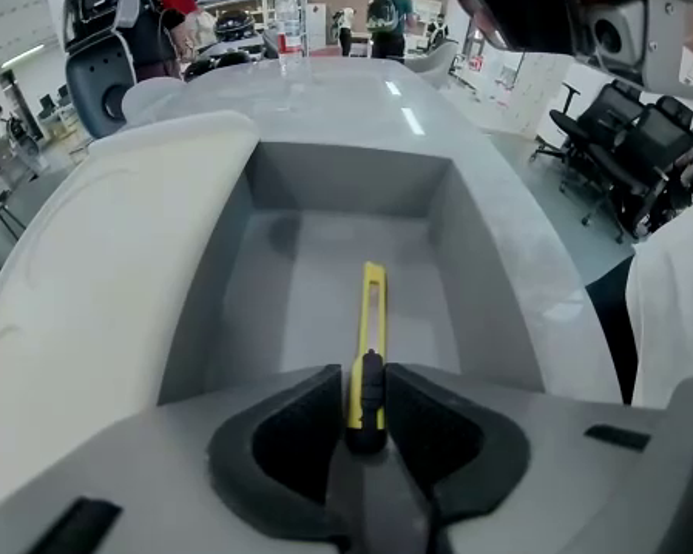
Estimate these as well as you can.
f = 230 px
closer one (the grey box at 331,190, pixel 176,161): pixel 176,161
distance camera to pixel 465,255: 11.5 cm
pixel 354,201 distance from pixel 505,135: 307.6 cm
